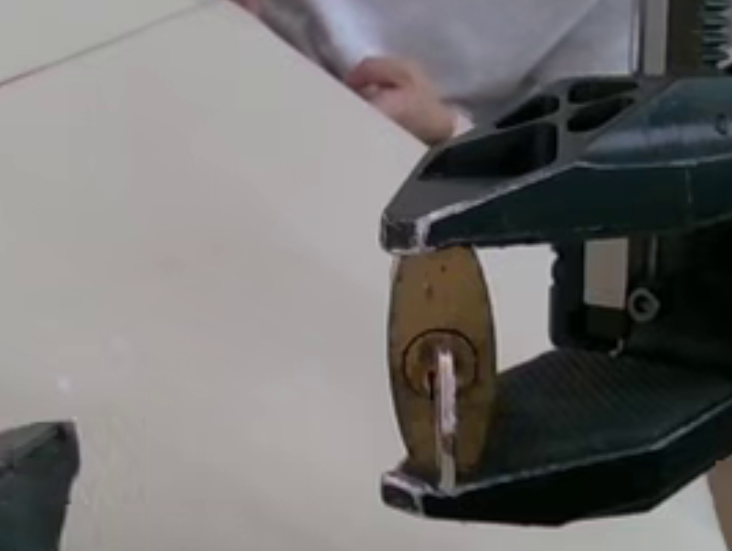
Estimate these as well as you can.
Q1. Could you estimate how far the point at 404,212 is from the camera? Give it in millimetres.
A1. 120

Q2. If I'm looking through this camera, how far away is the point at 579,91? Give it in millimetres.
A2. 150

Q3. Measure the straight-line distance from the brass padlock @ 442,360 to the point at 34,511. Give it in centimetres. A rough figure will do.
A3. 6

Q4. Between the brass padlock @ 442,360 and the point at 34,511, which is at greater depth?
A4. brass padlock @ 442,360

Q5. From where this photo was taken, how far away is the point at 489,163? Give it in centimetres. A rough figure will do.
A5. 14

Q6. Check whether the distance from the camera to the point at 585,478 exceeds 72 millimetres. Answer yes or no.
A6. Yes.

